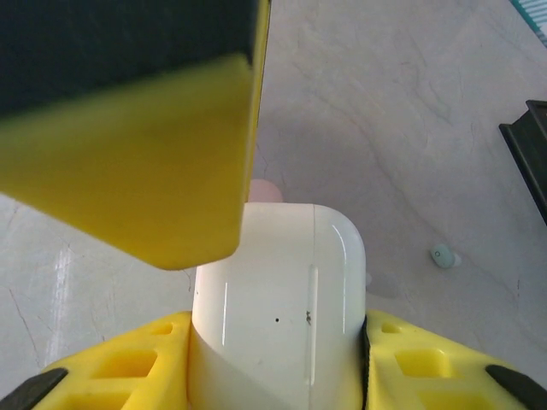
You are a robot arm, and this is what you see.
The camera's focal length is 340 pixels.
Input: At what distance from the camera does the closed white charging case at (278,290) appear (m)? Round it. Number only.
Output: 0.08
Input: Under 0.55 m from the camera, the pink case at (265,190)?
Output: Yes.
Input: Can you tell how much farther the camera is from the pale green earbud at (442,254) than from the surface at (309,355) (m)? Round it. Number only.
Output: 0.22
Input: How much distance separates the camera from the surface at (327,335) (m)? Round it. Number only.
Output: 0.08
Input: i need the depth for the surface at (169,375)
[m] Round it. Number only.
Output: 0.07
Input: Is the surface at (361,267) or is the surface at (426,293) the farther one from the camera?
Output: surface at (426,293)
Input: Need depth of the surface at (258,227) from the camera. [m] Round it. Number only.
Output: 0.09
